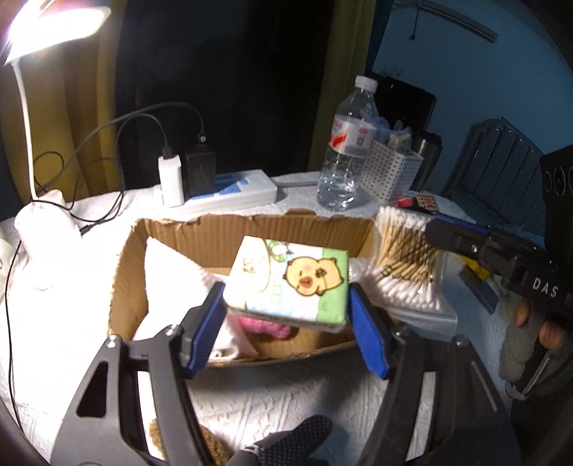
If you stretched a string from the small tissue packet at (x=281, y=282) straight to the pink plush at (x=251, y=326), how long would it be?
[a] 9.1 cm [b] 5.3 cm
[a] 9.1 cm
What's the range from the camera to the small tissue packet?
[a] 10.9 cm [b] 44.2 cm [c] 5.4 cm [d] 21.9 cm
[a] 10.9 cm
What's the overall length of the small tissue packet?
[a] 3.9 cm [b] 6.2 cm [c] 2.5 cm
[b] 6.2 cm
